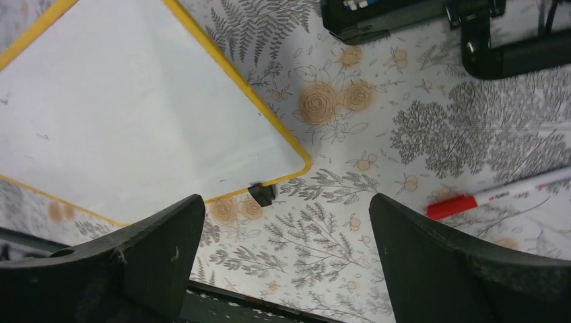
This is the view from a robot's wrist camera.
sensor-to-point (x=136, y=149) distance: 26.0 cm
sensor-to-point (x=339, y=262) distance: 31.1 cm
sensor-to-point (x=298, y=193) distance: 32.0 cm
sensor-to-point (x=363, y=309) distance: 30.6 cm
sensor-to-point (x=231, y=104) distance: 21.5 cm
